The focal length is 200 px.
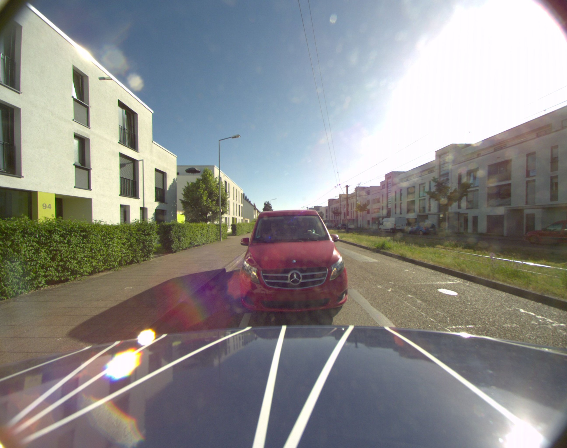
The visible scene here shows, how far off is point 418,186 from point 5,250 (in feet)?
149

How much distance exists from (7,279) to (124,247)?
2808 millimetres

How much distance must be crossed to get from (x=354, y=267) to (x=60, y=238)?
828cm

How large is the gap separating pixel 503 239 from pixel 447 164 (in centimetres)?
1938

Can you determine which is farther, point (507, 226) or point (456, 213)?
point (456, 213)

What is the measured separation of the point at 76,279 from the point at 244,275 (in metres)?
5.08

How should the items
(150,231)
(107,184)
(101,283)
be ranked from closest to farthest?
(101,283) < (150,231) < (107,184)

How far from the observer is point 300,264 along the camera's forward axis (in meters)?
3.27

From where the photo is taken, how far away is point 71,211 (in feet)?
30.1

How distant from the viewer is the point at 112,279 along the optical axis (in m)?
5.63

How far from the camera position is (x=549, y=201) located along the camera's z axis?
18955mm

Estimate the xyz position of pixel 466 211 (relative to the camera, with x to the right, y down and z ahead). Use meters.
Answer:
(24.98, -2.06, 27.34)

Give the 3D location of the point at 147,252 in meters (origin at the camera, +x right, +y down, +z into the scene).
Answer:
(-5.19, 0.99, 7.52)

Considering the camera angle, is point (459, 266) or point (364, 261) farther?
point (364, 261)

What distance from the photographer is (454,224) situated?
86.9 ft

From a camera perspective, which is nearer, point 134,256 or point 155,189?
point 134,256

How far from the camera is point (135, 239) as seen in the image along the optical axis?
7021mm

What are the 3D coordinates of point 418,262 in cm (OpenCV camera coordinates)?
(479, 128, 712)

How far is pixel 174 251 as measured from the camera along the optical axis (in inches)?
388

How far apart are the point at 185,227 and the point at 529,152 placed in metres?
32.8

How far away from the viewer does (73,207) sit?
916 centimetres

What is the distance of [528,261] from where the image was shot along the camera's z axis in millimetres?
8187

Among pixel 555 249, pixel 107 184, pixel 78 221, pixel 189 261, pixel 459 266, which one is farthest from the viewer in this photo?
pixel 555 249
